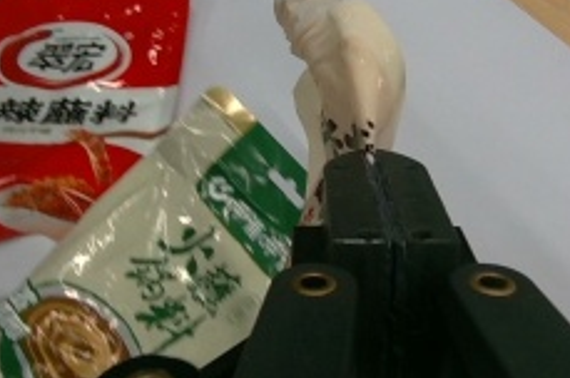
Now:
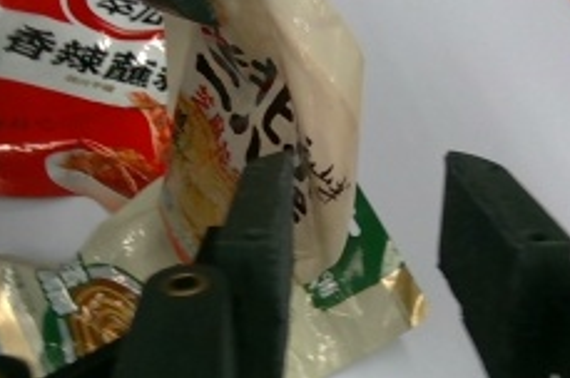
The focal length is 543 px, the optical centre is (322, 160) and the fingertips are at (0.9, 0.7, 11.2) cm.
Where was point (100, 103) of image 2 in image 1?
[38, 144]
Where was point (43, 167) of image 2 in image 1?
out of view
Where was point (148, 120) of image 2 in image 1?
[85, 149]
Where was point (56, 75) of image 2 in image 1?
out of view
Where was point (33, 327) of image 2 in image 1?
out of view
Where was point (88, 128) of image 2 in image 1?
[27, 167]
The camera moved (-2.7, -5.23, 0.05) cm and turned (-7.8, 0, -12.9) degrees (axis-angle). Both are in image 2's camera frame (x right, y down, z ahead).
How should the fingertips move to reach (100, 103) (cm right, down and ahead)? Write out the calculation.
Same point in image 1: (38, 144)
Lens distortion: small
Corrected for the turn = (38, 144) rotated by (7.8, 0, 12.9) degrees = (51, 5)
Disparity in y = 5 - 103 = -98 px
Pixels from centre = 5 - 160 = -155 px
Depth = (focal length * move down - pixels from centre * move ahead) / disparity = (543 * (-5.23) - (-155) * 0.05) / (-98) = (-2839.89 - (-7.75)) / (-98) = -2832.14 / (-98) = 28.9 cm
Right of the camera = (x - centre x) * depth / focal length = (100 - 322) * 28.9 / 543 = -11.8 cm
Down from the camera = (y - centre y) * depth / focal length = (103 - 160) * 28.9 / 543 = -3.0 cm
From the fingertips = (right, down, depth) - fingertips = (-11.8, -3.0, 28.9) - (0.9, 0.7, 11.2) = (-12.7, -3.7, 17.7) cm
Between the fingers? no
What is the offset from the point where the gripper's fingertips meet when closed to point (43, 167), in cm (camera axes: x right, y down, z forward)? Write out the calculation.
Same point in image 1: out of view, so can't triangulate
Estimated depth ≈ 26.4 cm
Right of the camera = (x - centre x) * depth / focal length = (43 - 322) * 26.4 / 543 = -13.6 cm
Down from the camera = (y - centre y) * depth / focal length = (167 - 160) * 26.4 / 543 = 0.3 cm
From the fingertips = (right, down, depth) - fingertips = (-13.6, 0.3, 26.4) - (0.9, 0.7, 11.2) = (-14.5, -0.4, 15.2) cm
Between the fingers? no
